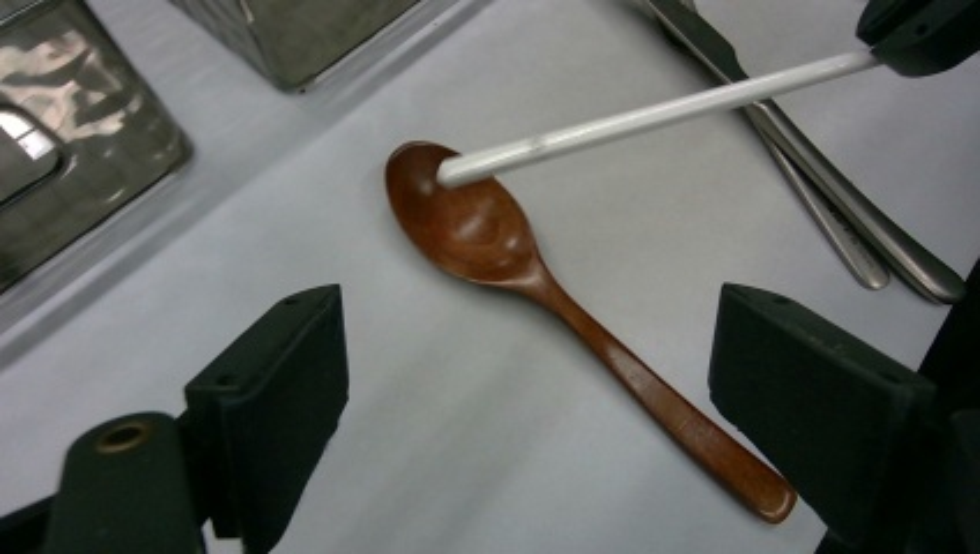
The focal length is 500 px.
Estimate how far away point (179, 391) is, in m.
0.170
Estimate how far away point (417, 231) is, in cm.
18.4
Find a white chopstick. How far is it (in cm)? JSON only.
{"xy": [743, 93], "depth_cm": 14.7}
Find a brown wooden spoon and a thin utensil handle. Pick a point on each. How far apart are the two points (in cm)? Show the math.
Brown wooden spoon: at (463, 222), depth ≈ 18.4 cm
Thin utensil handle: at (761, 490), depth ≈ 16.4 cm
Gap in the image plane ≈ 13.4 cm
Depth gap = 18.4 - 16.4 = 2.0 cm
Distance = sqrt(gap in the image plane^2 + depth gap^2) = sqrt(13.4^2 + 2.0^2) = 13.5 cm
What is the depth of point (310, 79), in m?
0.217
